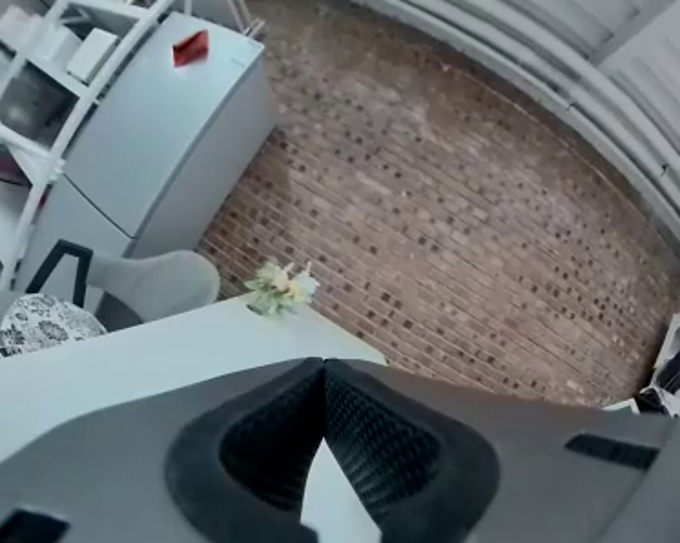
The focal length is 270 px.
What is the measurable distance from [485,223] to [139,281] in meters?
1.635

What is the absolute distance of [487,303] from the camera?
1469 millimetres

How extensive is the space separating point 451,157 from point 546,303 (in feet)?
3.425

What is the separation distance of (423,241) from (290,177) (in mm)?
795

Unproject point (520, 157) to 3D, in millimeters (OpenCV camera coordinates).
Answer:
(1115, -652, 1429)

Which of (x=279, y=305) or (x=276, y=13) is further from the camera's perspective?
(x=276, y=13)

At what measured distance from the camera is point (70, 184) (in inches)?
30.38

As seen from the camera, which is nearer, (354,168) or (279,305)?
(279,305)

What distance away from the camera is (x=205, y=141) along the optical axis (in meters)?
0.859

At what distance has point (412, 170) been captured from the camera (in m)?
1.415

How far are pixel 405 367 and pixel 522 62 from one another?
1.905 metres

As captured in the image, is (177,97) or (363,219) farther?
(363,219)

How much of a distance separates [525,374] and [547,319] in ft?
1.149

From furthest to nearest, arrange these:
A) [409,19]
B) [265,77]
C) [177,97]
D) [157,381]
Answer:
1. [409,19]
2. [265,77]
3. [177,97]
4. [157,381]

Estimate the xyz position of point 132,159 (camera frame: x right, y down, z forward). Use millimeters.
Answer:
(-752, -382, 781)

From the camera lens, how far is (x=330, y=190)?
141.1cm

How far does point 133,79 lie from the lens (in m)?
0.748

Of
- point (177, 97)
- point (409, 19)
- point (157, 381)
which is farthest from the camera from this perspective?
point (409, 19)

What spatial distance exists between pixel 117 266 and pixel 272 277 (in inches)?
19.67

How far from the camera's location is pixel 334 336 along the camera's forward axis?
1132 mm

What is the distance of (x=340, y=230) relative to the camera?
1425mm

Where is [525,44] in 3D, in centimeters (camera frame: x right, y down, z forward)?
(112.0, -125.2, 109.9)

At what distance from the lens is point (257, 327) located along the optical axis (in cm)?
73.9
